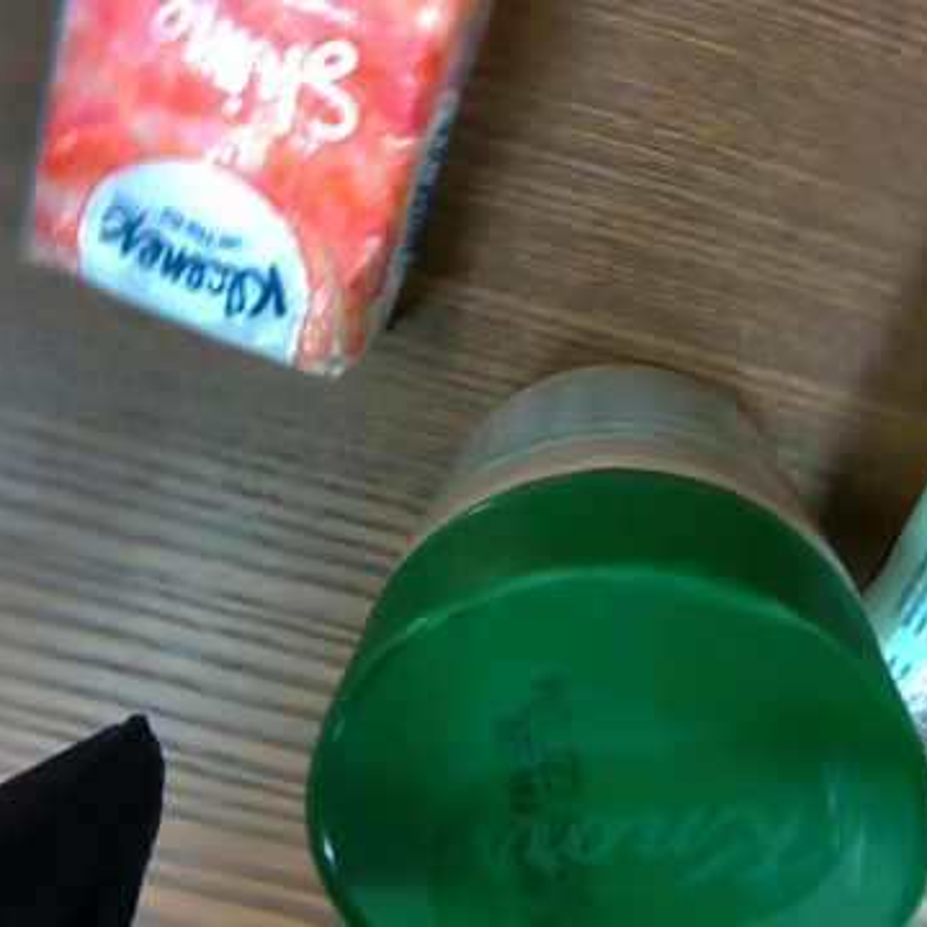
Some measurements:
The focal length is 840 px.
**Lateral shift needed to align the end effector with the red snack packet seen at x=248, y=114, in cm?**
From here, 4.5 centimetres to the left.

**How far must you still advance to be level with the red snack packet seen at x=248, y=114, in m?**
Close to 0.056 metres.

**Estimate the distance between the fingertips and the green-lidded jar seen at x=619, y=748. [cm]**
roughly 1.7 centimetres

